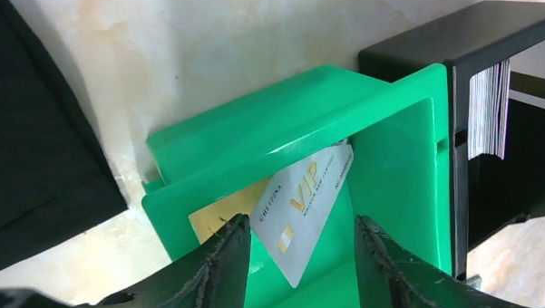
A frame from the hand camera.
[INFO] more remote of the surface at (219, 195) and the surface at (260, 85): surface at (260, 85)
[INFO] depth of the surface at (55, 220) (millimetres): 174
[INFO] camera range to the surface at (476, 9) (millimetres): 226
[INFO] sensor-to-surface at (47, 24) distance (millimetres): 157
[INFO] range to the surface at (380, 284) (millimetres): 94
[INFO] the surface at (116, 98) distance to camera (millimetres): 177
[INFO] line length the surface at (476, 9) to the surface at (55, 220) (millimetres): 248
